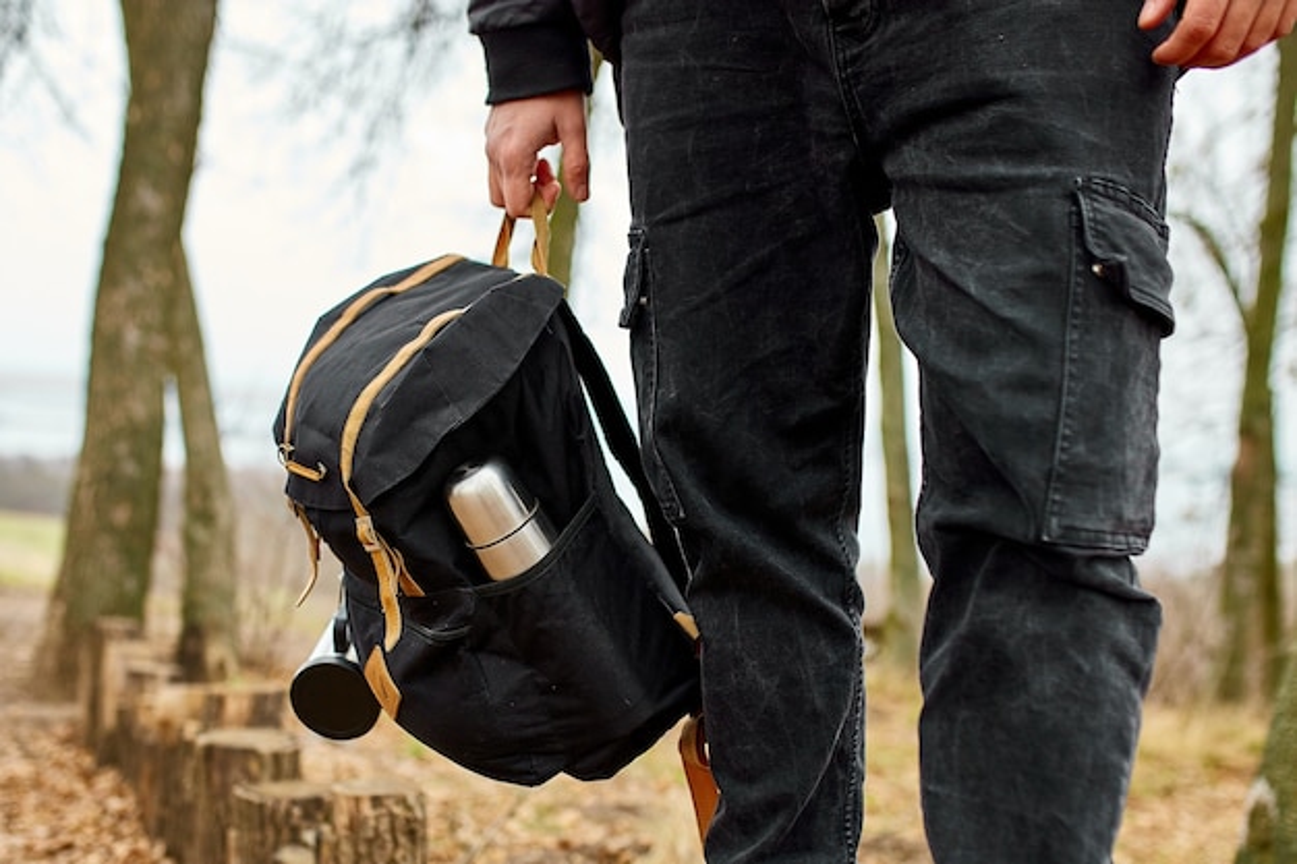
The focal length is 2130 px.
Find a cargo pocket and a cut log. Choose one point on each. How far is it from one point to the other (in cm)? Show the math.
Cargo pocket: at (1109, 376), depth ≈ 136.3 cm
Cut log: at (104, 682), depth ≈ 413.6 cm
Gap across the image ≈ 144.7 cm
Depth gap = 413.6 - 136.3 = 277.3 cm
Straight-line distance = √(gap across the image² + depth gap²) = √(144.7² + 277.3²) = 312.8 cm
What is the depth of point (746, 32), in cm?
156.5
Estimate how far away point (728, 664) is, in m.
1.602
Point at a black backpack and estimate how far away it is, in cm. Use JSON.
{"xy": [415, 556], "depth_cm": 165.6}
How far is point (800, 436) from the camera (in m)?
1.582
